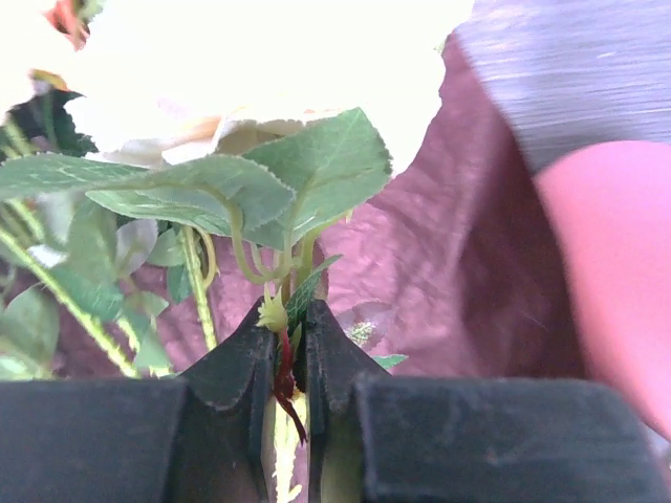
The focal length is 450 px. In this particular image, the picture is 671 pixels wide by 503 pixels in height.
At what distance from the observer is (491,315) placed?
254mm

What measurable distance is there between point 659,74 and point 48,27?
0.29 meters

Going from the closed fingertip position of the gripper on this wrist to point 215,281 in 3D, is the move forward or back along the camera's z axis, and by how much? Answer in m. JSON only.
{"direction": "forward", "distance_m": 0.094}

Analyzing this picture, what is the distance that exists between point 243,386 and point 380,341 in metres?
0.21

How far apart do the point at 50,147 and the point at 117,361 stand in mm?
115

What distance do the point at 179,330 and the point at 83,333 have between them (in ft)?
0.17

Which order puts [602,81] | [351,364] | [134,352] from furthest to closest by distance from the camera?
[602,81]
[134,352]
[351,364]

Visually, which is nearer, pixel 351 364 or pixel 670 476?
pixel 670 476

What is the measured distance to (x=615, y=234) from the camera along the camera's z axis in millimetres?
194

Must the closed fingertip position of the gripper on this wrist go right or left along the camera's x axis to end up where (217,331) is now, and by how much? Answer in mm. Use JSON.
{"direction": "left", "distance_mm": 51}

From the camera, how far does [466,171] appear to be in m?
0.25

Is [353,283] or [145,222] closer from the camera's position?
[145,222]

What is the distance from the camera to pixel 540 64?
0.792 feet

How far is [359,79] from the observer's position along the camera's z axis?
0.10 meters

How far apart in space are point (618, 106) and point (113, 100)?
0.26m

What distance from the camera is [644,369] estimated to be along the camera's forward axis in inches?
6.91

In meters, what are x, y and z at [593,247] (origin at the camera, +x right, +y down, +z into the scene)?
(0.108, -0.001, 0.199)

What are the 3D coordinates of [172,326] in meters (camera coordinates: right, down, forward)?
(-0.090, 0.042, 0.244)

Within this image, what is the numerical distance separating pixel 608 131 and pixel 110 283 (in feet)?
0.90

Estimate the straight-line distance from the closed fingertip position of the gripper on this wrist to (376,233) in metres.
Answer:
0.11

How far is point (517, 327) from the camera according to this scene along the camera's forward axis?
23.9 cm

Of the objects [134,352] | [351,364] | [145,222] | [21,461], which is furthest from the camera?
[134,352]

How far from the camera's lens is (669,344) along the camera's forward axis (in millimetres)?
167

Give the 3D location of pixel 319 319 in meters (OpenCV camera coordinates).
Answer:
(-0.004, 0.018, 0.118)

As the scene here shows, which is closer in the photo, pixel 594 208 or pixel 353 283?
pixel 594 208

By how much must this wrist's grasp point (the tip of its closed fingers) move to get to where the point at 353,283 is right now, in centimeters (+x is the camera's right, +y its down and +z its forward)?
(2.6, -0.1, 11.1)

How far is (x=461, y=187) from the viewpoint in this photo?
25.2 centimetres
